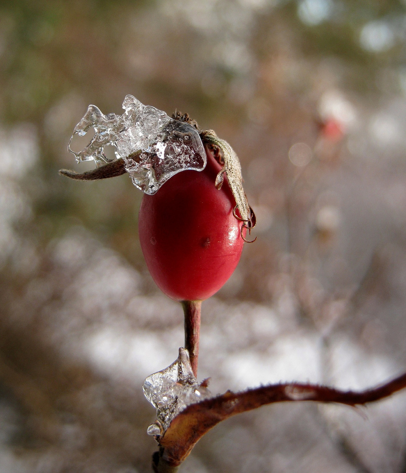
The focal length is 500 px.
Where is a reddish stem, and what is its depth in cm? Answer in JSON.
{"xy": [192, 330], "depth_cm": 5.5}
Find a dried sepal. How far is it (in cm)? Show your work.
Position in the image: (230, 173)
Edges: (211, 129), (251, 227)
Apparent size = sqrt((251 - 211)**2 + (227 - 129)**2) = 106 px
Real size ~ 1.1 cm
Depth = focal length * real size / apparent size = 500 * 1.1 / 106 = 5.2 cm
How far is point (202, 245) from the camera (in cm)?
5.5
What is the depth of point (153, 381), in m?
0.056
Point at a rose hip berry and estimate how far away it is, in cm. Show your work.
Position in the image: (191, 234)
Edges: (187, 299), (206, 148)
Apparent size = sqrt((206 - 187)**2 + (299 - 148)**2) = 152 px
Real size ~ 1.7 cm
Depth = focal length * real size / apparent size = 500 * 1.7 / 152 = 5.6 cm
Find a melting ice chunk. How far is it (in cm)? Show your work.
Position in the image: (142, 143)
Edges: (75, 126), (205, 159)
Apparent size = sqrt((205 - 75)**2 + (159 - 126)**2) = 134 px
Real size ~ 1.4 cm
Depth = focal length * real size / apparent size = 500 * 1.4 / 134 = 5.2 cm
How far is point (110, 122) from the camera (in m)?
0.056
